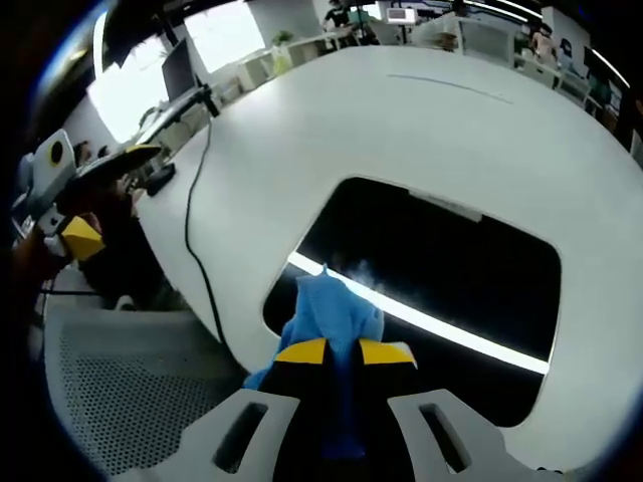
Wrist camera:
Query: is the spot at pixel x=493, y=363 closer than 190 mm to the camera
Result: yep
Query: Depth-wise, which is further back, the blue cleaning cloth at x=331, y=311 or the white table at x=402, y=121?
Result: the white table
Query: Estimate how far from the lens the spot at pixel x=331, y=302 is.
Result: 116 mm
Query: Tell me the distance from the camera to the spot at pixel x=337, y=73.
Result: 440 mm
